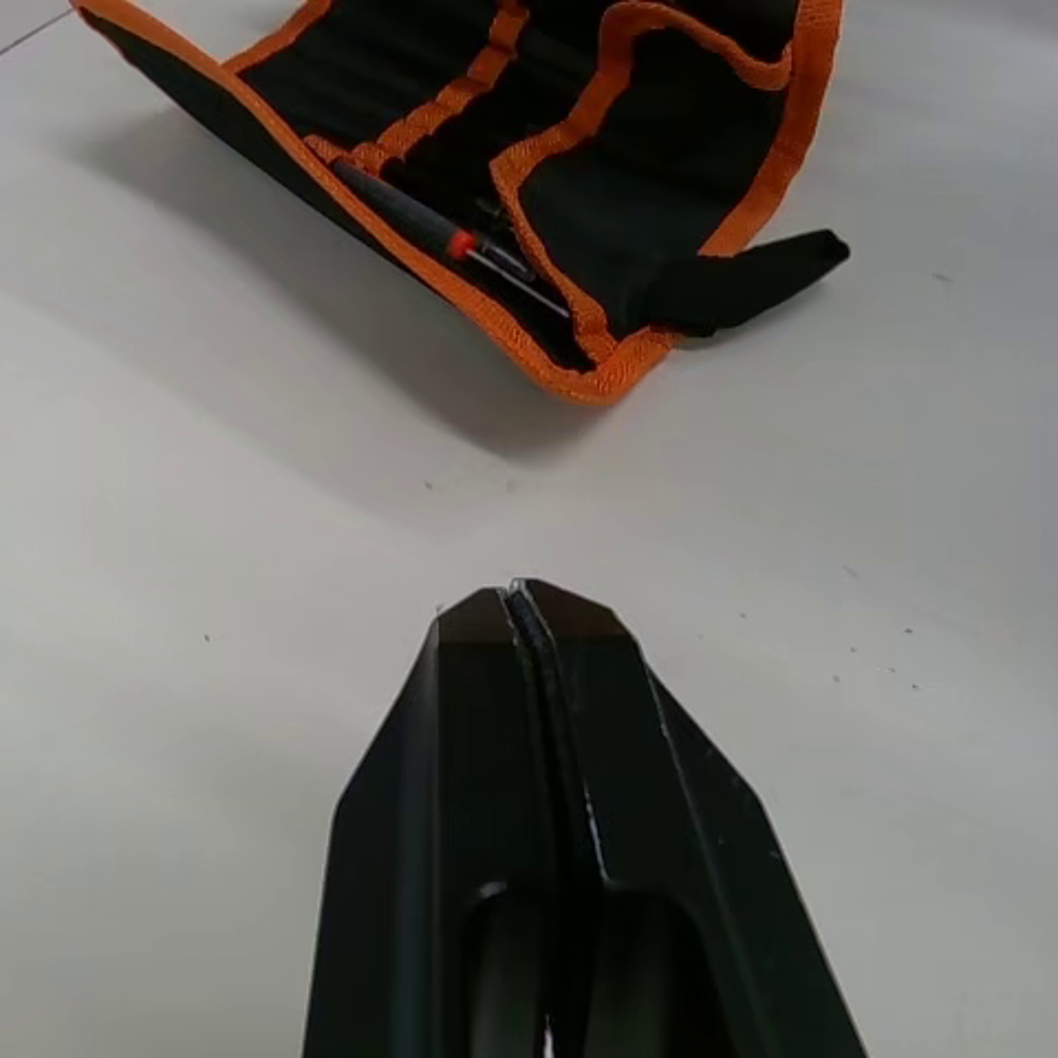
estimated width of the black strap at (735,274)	1.7 centimetres
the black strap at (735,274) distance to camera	21.4 centimetres
